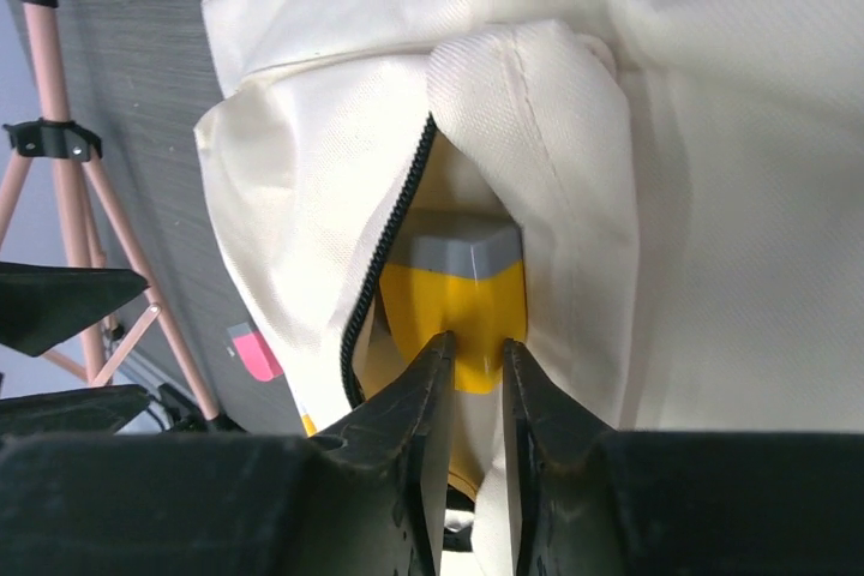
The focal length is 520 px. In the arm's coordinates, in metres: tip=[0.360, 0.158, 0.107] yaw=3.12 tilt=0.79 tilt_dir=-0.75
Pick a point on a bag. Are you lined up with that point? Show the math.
Bag: at (726, 150)
Where the gripper would land if lowered vertically: (476, 348)
Offset right in the picture ≈ 0.057 m
Offset up in the picture ≈ 0.059 m
Picture right, in the arm's axes = (cos(yaw), sin(yaw)) = (cos(3.12), sin(3.12)) = (-1.000, 0.022)
Picture up, in the arm's axes = (-sin(yaw), cos(yaw)) = (-0.022, -1.000)
Move = offset right × picture right + offset up × picture up = 0.057 × (-1.000, 0.022) + 0.059 × (-0.022, -1.000) = (-0.058, -0.058) m
Goal = tip + move = (0.360, 0.158) + (-0.058, -0.058) = (0.302, 0.100) m
Distance to move = √((-0.058)² + (-0.058)²) = 0.082 m
Lined up (within 0.02 m)? 0.082 ≥ 0.02, so no
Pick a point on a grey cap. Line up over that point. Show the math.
Grey cap: at (457, 245)
Where the gripper would land if lowered vertically: (476, 348)
Offset right in the picture ≈ 0.003 m
Offset up in the picture ≈ 0.034 m
Picture right, in the arm's axes = (cos(yaw), sin(yaw)) = (cos(3.12), sin(3.12)) = (-1.000, 0.022)
Picture up, in the arm's axes = (-sin(yaw), cos(yaw)) = (-0.022, -1.000)
Move = offset right × picture right + offset up × picture up = 0.003 × (-1.000, 0.022) + 0.034 × (-0.022, -1.000) = (-0.004, -0.034) m
Goal = tip + move = (0.360, 0.158) + (-0.004, -0.034) = (0.356, 0.124) m
Distance to move = √((-0.004)² + (-0.034)²) = 0.034 m
Already lined up (within 0.02 m)? 0.034 ≥ 0.02, so no
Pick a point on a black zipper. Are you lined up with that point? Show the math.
Black zipper: at (370, 285)
Where the gripper would land if lowered vertically: (476, 348)
Offset right in the picture ≈ -0.012 m
Offset up in the picture ≈ 0.025 m
Picture right, in the arm's axes = (cos(yaw), sin(yaw)) = (cos(3.12), sin(3.12)) = (-1.000, 0.022)
Picture up, in the arm's axes = (-sin(yaw), cos(yaw)) = (-0.022, -1.000)
Move = offset right × picture right + offset up × picture up = -0.012 × (-1.000, 0.022) + 0.025 × (-0.022, -1.000) = (0.011, -0.025) m
Goal = tip + move = (0.360, 0.158) + (0.011, -0.025) = (0.371, 0.133) m
Distance to move = √(0.011² + (-0.025)²) = 0.027 m
Lined up (within 0.02 m)? 0.027 ≥ 0.02, so no
